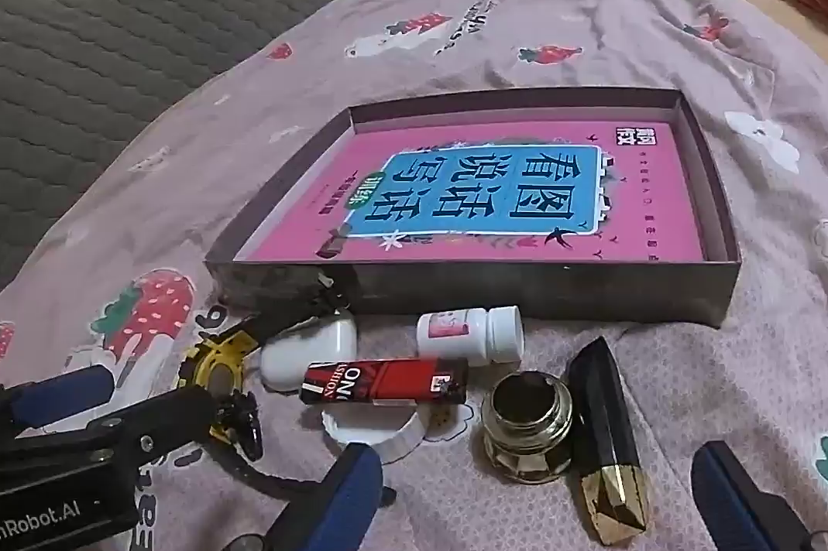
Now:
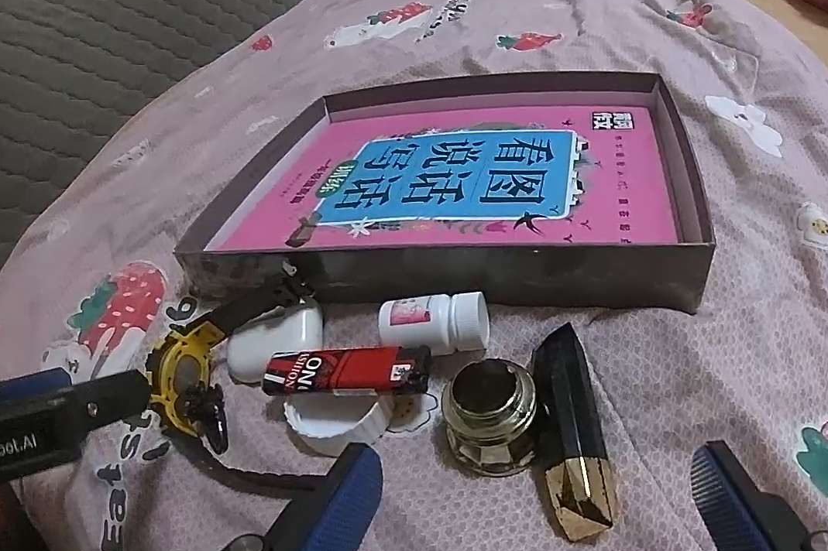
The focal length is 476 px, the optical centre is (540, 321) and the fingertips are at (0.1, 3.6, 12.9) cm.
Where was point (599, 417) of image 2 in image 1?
[631, 427]
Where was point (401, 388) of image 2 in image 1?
[440, 399]
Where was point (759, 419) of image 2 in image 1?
[781, 429]
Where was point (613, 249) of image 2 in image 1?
[642, 266]
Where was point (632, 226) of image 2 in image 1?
[659, 242]
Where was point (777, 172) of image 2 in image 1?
[795, 188]
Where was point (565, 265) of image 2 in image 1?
[594, 280]
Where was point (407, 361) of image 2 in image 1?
[446, 372]
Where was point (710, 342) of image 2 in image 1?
[735, 355]
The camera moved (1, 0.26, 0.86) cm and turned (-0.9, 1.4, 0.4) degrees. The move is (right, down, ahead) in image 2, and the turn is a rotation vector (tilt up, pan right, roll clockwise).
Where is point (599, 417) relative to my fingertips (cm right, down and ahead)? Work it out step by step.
In image 1: (631, 427)
Lens distortion: too large to triangulate
Estimated depth ≈ 18.2 cm
Right of the camera = (x - centre x) * depth / focal length = (599 - 540) * 18.2 / 476 = 2.3 cm
Down from the camera = (y - centre y) * depth / focal length = (417 - 321) * 18.2 / 476 = 3.7 cm
Offset = (right, down, depth) - fingertips = (2.3, 3.7, 18.2) - (0.1, 3.6, 12.9) = (2.2, 0.1, 5.3) cm
If I closed now, would that point be between the fingertips? no
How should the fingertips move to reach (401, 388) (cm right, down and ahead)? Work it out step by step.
In image 1: (440, 399)
Lens distortion: too large to triangulate
Estimated depth ≈ 18.6 cm
Right of the camera ≈ -5.6 cm
Down from the camera ≈ 2.7 cm
Offset = (right, down, depth) - fingertips = (-5.6, 2.7, 18.6) - (0.1, 3.6, 12.9) = (-5.7, -0.9, 5.7) cm
If I closed now, would that point be between the fingertips? no
